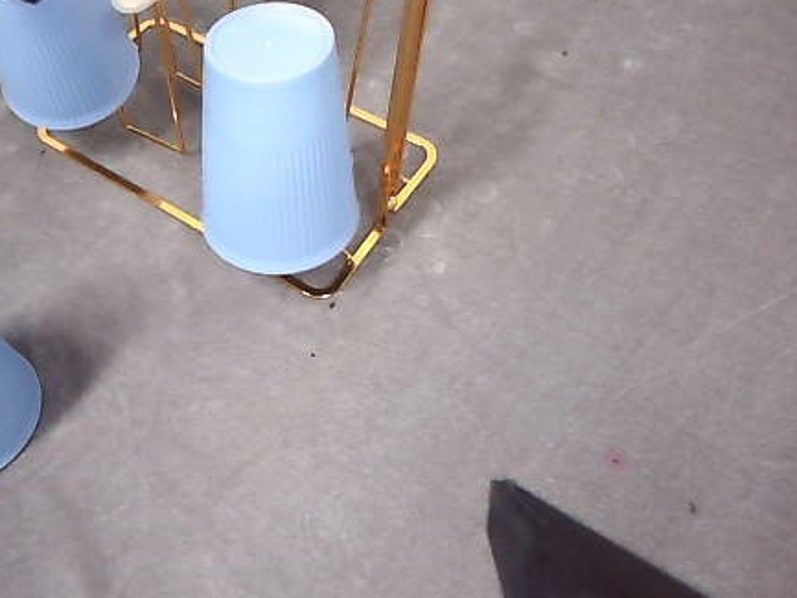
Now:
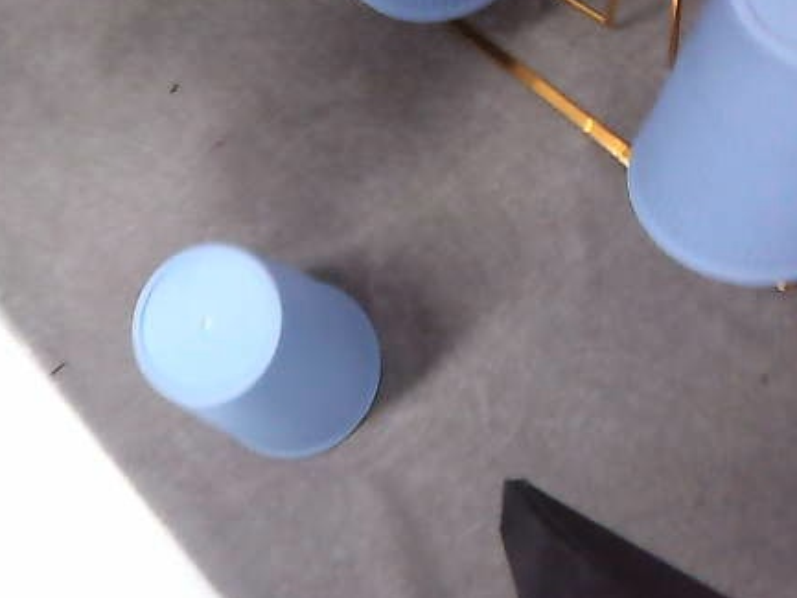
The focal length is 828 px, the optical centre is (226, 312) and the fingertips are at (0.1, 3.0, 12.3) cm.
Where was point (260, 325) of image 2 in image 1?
out of view
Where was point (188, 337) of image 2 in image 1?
out of view
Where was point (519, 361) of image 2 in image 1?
[149, 373]
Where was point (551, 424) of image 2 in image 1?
[175, 413]
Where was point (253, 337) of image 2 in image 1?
out of view
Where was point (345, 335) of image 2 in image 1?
[7, 360]
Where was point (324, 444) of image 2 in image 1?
out of view
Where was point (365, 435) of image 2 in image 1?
[32, 451]
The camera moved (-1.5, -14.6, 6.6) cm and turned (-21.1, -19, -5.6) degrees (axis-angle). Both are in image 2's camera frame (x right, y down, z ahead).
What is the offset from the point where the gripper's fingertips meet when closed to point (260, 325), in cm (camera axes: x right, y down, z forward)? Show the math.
Match in image 1: out of view, so can't triangulate
Depth ≈ 27.6 cm
Right of the camera = (x - centre x) × depth / focal length = (260 - 226) × 27.6 / 828 = 1.1 cm
Down from the camera = (y - centre y) × depth / focal length = (325 - 312) × 27.6 / 828 = 0.4 cm
From the fingertips = (right, down, depth) - fingertips = (1.1, 0.4, 27.6) - (0.1, 3.0, 12.3) = (1.0, -2.6, 15.3) cm
Between the fingers? no
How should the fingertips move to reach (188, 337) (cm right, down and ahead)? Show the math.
Match in image 1: out of view, so can't triangulate
Depth ≈ 28.5 cm
Right of the camera = (x - centre x) × depth / focal length = (188 - 226) × 28.5 / 828 = -1.3 cm
Down from the camera = (y - centre y) × depth / focal length = (337 - 312) × 28.5 / 828 = 0.9 cm
From the fingertips = (right, down, depth) - fingertips = (-1.3, 0.9, 28.5) - (0.1, 3.0, 12.3) = (-1.4, -2.1, 16.2) cm
Between the fingers? no
